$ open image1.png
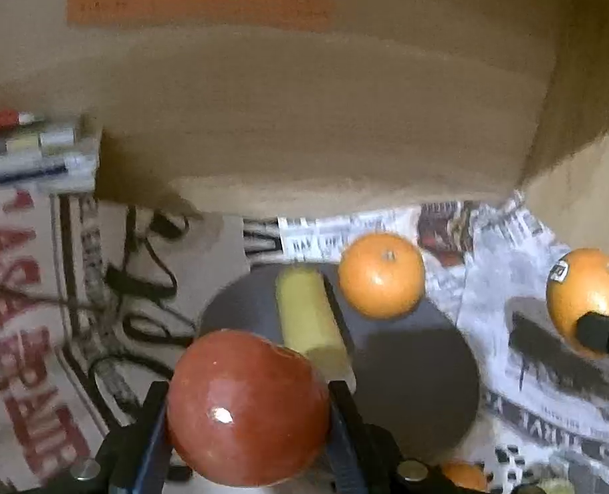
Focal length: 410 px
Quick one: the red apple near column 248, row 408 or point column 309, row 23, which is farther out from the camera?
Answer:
point column 309, row 23
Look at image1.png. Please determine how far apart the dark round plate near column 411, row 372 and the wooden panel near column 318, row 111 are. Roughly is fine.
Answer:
23 centimeters
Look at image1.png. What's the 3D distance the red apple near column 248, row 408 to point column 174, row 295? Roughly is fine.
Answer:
24 centimeters
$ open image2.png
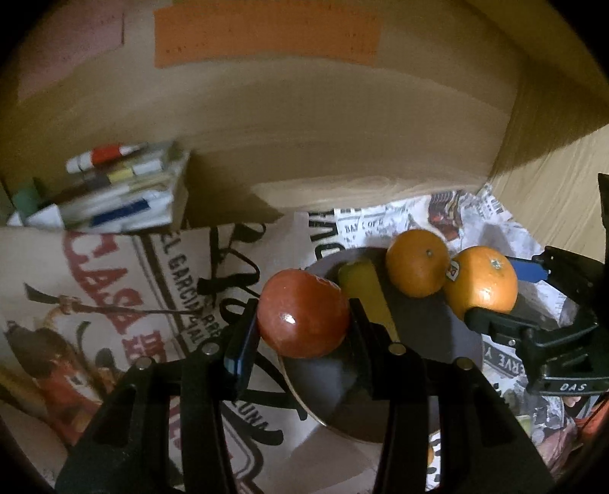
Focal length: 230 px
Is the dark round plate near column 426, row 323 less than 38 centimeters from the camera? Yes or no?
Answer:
yes
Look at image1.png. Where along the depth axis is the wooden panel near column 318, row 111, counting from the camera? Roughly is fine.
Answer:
35 centimeters
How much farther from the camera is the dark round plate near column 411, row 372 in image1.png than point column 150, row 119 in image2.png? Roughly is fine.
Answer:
12 centimeters
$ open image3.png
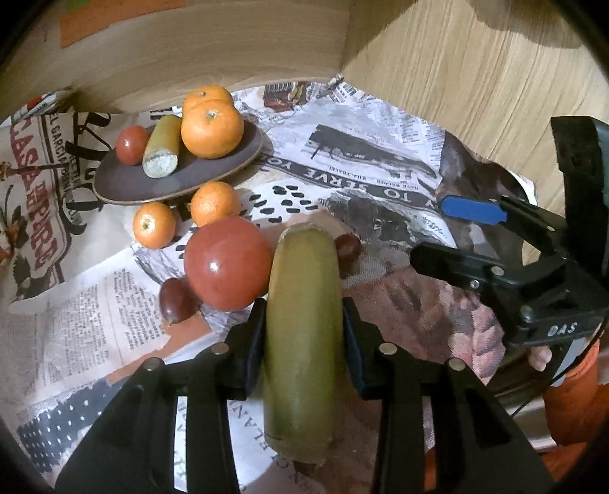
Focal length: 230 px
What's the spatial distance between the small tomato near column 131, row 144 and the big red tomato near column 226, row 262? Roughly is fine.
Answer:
20 centimeters
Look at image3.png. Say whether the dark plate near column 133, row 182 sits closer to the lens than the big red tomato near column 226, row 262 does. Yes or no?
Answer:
no
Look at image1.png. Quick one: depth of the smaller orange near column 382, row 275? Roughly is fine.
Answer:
29 centimeters
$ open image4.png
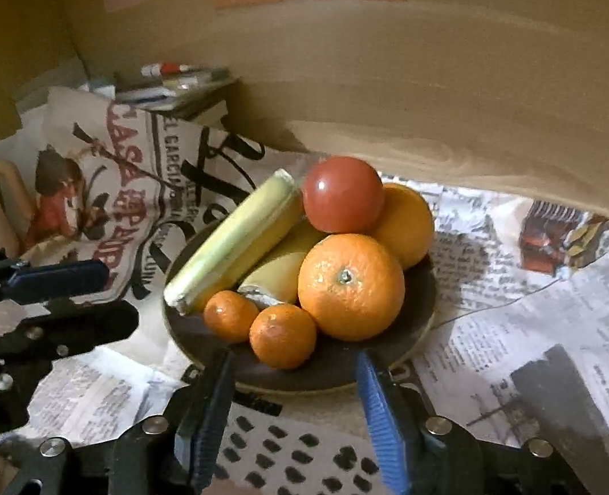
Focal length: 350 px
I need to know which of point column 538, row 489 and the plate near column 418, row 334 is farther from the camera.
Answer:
the plate near column 418, row 334
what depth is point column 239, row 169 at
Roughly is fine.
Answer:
35 centimeters
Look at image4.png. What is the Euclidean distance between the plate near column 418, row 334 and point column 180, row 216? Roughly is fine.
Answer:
27 centimeters
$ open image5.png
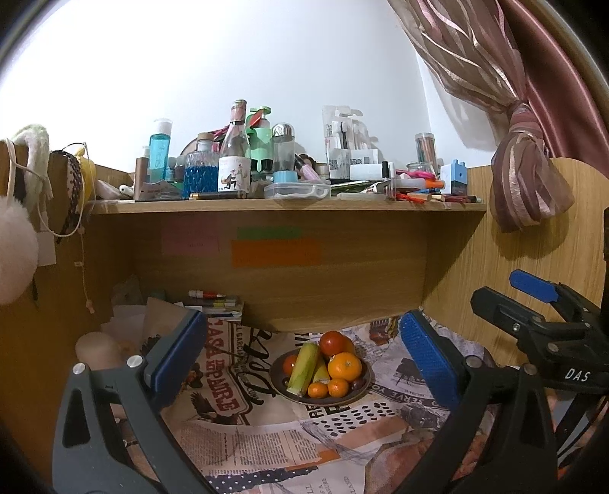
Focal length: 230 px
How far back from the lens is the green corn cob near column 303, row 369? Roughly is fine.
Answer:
37 centimeters
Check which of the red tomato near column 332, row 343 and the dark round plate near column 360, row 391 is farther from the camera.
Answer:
the red tomato
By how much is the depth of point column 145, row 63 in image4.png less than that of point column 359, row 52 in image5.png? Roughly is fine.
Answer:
13 centimeters
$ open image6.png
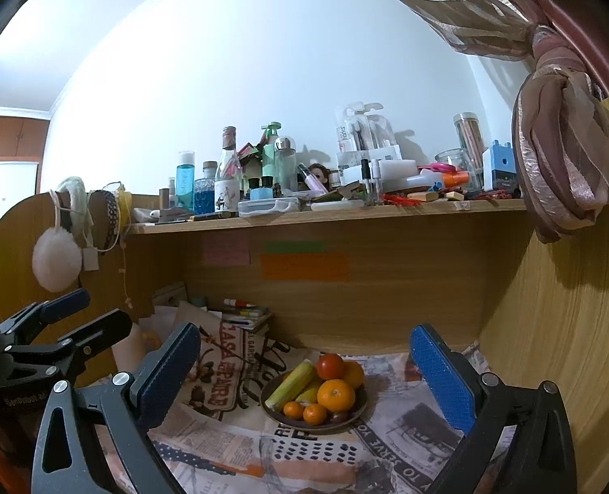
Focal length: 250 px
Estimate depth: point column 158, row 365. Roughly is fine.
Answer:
7 centimeters
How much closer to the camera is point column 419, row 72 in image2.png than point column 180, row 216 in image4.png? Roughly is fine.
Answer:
17 centimeters
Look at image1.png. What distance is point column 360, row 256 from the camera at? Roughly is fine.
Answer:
30 centimeters
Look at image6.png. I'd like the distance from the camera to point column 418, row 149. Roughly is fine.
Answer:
48 centimeters
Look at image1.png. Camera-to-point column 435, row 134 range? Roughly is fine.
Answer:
42 centimeters
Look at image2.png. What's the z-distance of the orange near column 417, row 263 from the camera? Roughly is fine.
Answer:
19 centimeters
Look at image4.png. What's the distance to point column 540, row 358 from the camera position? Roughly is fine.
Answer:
19 centimeters
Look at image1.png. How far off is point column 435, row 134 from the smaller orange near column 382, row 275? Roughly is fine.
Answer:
21 centimeters
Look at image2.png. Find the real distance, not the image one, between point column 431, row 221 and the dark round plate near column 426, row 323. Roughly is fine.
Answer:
20 centimeters
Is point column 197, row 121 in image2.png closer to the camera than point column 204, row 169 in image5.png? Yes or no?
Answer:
yes
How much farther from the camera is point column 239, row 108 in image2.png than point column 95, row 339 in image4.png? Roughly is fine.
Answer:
5 centimeters
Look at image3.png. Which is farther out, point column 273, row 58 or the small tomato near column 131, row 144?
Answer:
point column 273, row 58
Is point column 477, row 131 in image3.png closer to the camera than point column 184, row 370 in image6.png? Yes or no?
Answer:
no
